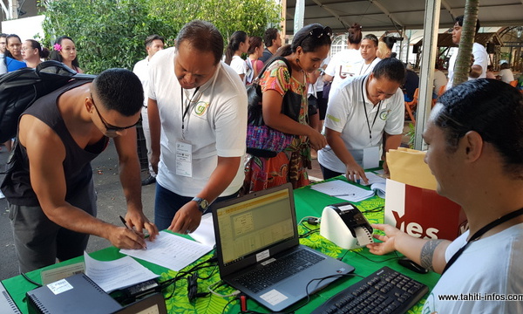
**Question:** does the laptop keyboard seen at x=278, y=269 sit closer to the lens than the lanyard seen at x=365, y=110 does
Reply YES or NO.
**Answer:** YES

**Question:** What distance separates the laptop computer seen at x=268, y=249 from the camera? Roughly is fine. Spell it out.
**Answer:** one hundred eighty-six centimetres

**Question:** What is the direct line distance between the document on table seen at x=170, y=251 and the laptop computer seen at x=268, y=249? Roughly is fine. Spell it out.
**Answer:** thirty-seven centimetres

**Question:** How far apart, point to point, are the lanyard seen at x=365, y=110 and the eyeglasses on face seen at x=110, y=126? Roughly is fine. Spell it out.
**Answer:** one hundred forty-eight centimetres

**Question:** Which is further off, the surface at x=432, y=216 or the surface at x=266, y=116?
**Answer:** the surface at x=266, y=116

